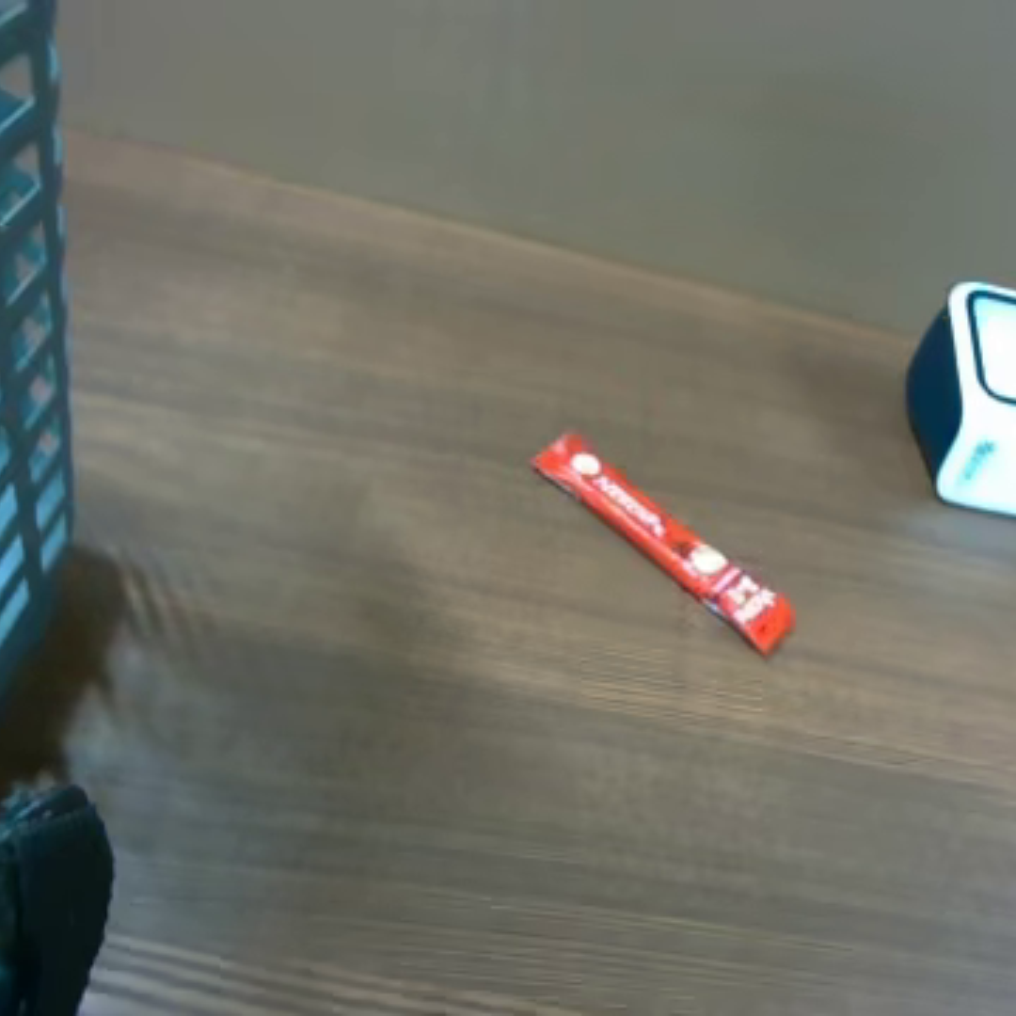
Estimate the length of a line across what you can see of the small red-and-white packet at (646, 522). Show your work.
Real size ≈ 15.4 cm
Opposite edges: (552, 446), (784, 634)
Size in the image = √((784 − 552)² + (634 − 446)²) = 299 px
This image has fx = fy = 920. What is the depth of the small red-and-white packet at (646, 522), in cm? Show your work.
Distance = focal length × real size ÷ size in the image = 920 × 15.4 ÷ 299 = 47.4 cm
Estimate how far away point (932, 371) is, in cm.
57.2
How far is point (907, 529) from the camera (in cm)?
52.2
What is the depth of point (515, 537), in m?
0.446
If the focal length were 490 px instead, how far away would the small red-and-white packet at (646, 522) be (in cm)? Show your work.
Distance = focal length × real size ÷ size in the image = 490 × 15.4 ÷ 299 = 25.2 cm
